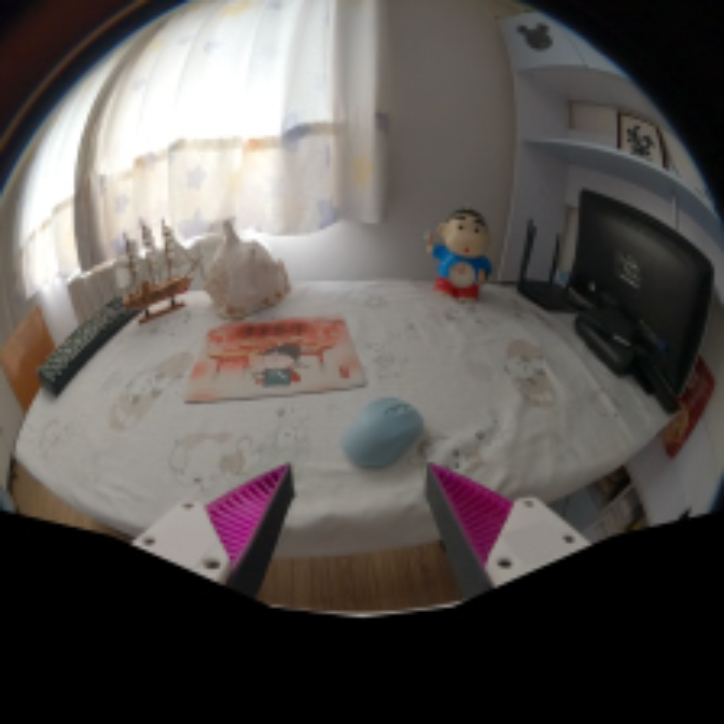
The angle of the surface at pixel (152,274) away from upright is 1°.
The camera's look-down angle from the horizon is 37°.
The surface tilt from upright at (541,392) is 90°.
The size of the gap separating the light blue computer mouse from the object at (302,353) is 8.2 cm.
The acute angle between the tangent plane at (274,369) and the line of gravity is 89°.
